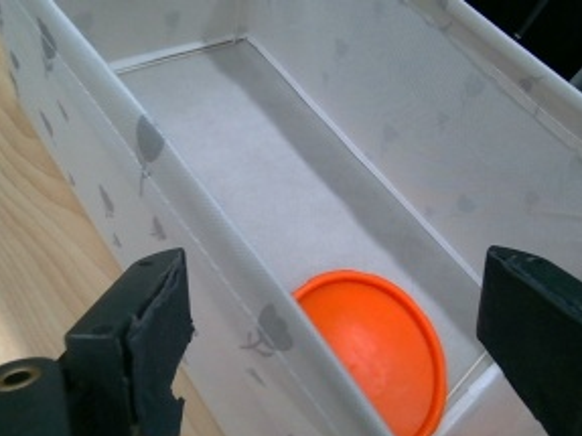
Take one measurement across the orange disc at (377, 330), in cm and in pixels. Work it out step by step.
True span ≈ 14.2 cm
Endpoints: (333, 269), (441, 419)
Span in pixels = √((441 - 333)² + (419 - 269)²) = 185 px
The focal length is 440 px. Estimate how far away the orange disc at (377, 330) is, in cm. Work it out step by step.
Distance from the camera = focal length × true span / span in pixels = 440 × 14.2 / 185 = 33.8 cm
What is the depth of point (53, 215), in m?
0.357
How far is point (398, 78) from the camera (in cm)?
40.4
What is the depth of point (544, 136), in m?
0.330
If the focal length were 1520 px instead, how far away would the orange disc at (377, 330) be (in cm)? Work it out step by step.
Distance from the camera = focal length × true span / span in pixels = 1520 × 14.2 / 185 = 116.7 cm
